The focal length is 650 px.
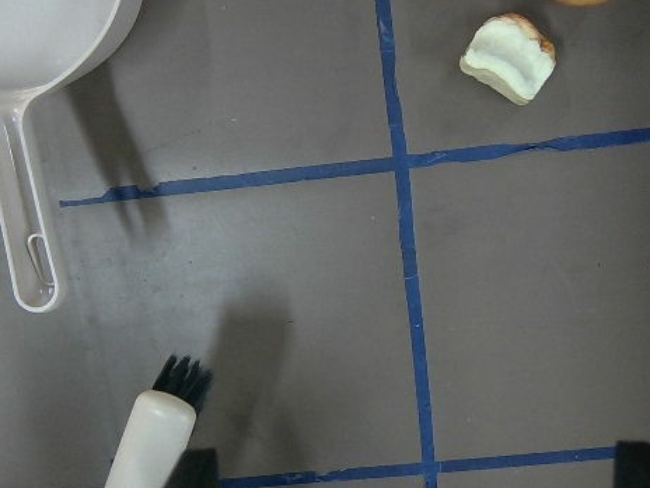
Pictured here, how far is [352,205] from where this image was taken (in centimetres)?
46.5

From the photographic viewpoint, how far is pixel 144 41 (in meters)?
0.454

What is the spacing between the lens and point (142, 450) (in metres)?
0.421

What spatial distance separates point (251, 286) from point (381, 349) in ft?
0.353

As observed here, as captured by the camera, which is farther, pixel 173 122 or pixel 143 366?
pixel 143 366

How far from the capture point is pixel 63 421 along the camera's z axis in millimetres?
527

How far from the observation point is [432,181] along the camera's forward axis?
1.496 ft

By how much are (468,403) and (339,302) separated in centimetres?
12.5

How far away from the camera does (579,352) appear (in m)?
0.475

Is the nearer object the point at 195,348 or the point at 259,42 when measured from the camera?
the point at 259,42

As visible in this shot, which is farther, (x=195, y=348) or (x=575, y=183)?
(x=195, y=348)

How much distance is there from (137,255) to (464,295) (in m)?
0.242

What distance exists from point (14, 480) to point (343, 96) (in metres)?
0.404

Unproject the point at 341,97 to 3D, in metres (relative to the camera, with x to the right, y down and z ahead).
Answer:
(0.011, -0.101, 0.449)

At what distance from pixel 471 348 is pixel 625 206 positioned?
150 millimetres

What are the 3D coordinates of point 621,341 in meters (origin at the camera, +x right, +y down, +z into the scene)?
(0.218, 0.072, 0.470)

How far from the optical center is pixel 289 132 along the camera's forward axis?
458mm

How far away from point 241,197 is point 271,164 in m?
0.032

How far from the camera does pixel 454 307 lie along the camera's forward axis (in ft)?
1.560

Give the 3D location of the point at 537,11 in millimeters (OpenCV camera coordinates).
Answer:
(142, -155, 424)

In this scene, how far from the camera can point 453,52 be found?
17.12 inches
